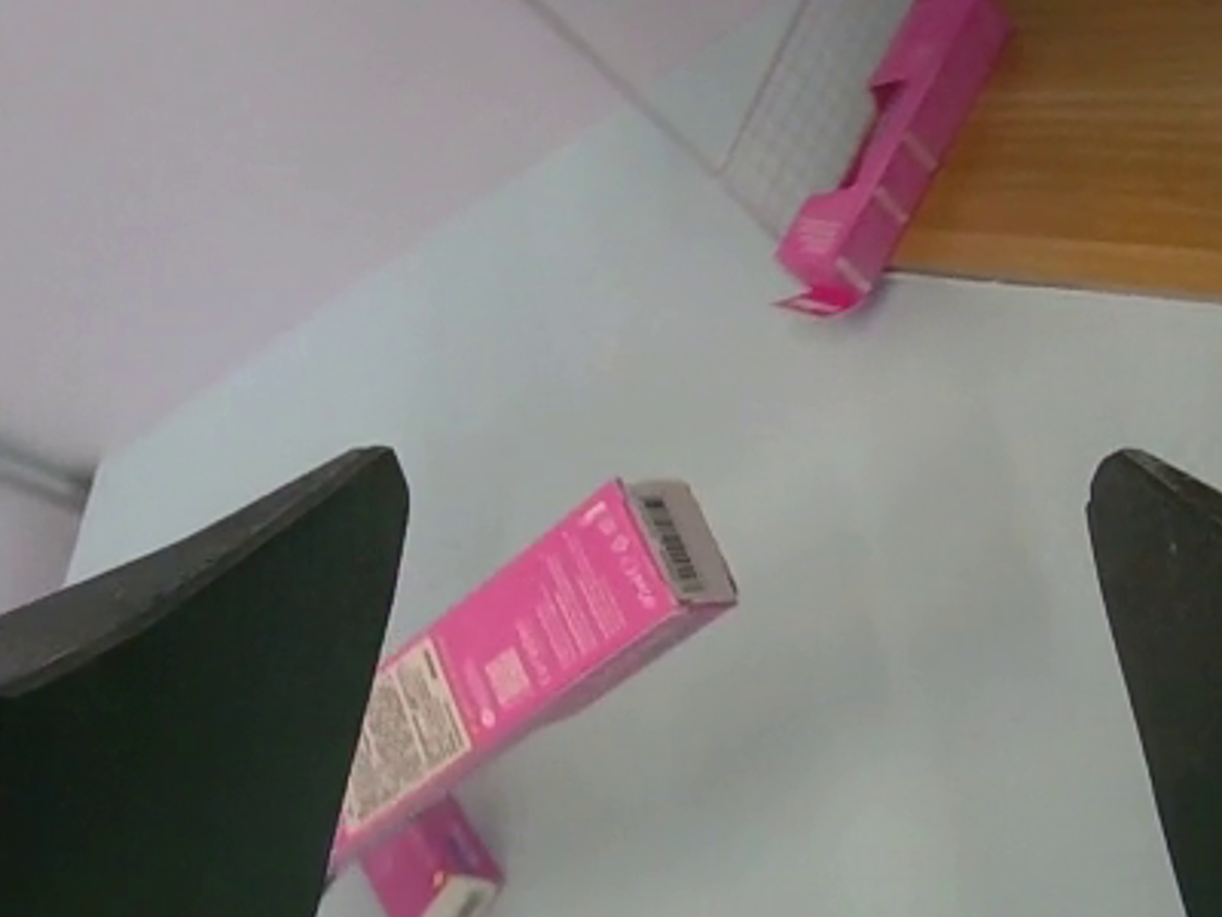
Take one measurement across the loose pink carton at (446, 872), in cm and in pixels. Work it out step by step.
Real span ≈ 4.9 cm
Edge pixels: (385, 913), (484, 847)
Span in pixels = √((484 − 385)² + (913 − 847)²) = 119 px
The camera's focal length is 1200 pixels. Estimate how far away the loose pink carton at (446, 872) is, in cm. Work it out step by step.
Depth = focal length × real span / span in pixels = 1200 × 4.9 / 119 = 49.4 cm
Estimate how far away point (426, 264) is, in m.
0.840
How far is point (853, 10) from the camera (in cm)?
66.0
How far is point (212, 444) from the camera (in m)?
0.906
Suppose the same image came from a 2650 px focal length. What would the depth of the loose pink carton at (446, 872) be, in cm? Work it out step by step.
Depth = focal length × real span / span in pixels = 2650 × 4.9 / 119 = 109.1 cm
